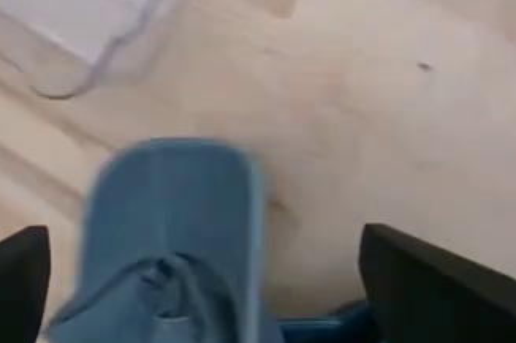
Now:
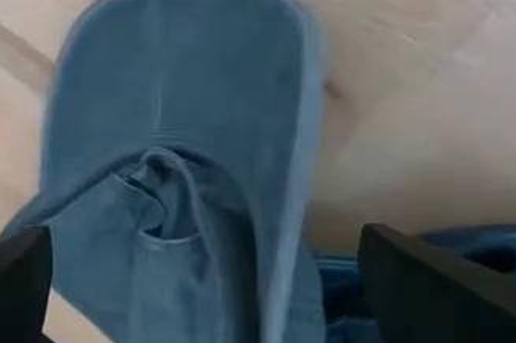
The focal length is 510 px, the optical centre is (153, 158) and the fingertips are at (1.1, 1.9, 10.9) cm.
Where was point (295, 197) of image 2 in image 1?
[254, 282]
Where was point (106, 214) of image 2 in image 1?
[127, 305]
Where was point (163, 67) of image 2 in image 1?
[164, 196]
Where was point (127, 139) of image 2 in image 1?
[141, 248]
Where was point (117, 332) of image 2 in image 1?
out of view
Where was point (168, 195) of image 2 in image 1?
[172, 287]
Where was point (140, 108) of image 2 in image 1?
[149, 225]
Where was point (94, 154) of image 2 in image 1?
[118, 259]
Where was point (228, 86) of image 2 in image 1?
[209, 206]
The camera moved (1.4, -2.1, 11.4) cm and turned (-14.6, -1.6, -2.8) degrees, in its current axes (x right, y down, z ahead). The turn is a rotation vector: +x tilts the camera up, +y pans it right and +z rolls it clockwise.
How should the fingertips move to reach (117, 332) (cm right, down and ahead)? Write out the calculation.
In image 1: out of view, so can't triangulate
Depth ≈ 31.1 cm
Right of the camera = (x - centre x) * depth / focal length = (117 - 153) * 31.1 / 510 = -2.2 cm
Down from the camera = (y - centre y) * depth / focal length = (332 - 158) * 31.1 / 510 = 10.6 cm
From the fingertips = (right, down, depth) - fingertips = (-2.2, 10.6, 31.1) - (1.1, 1.9, 10.9) = (-3.3, 8.7, 20.2) cm
Between the fingers? no
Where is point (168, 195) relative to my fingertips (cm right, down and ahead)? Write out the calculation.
In image 1: (172, 287)
Lens distortion: small
Corrected for the turn = (172, 287) rotated by (14.6, 1.6, 2.8) degrees = (183, 156)
Disparity in y = 156 - 195 = -39 px
Pixels from centre = 156 - 158 = -2 px
Depth = (focal length * move down - pixels from centre * move ahead) / disparity = (510 * (-2.1) - (-2) * 11.4) / (-39) = (-1071 - (-22.8)) / (-39) = -1048.2 / (-39) = 26.9 cm
Right of the camera = (x - centre x) * depth / focal length = (168 - 153) * 26.9 / 510 = 0.8 cm
Down from the camera = (y - centre y) * depth / focal length = (195 - 158) * 26.9 / 510 = 2.0 cm
From the fingertips = (right, down, depth) - fingertips = (0.8, 2.0, 26.9) - (1.1, 1.9, 10.9) = (-0.3, 0.1, 16.0) cm
Between the fingers? no
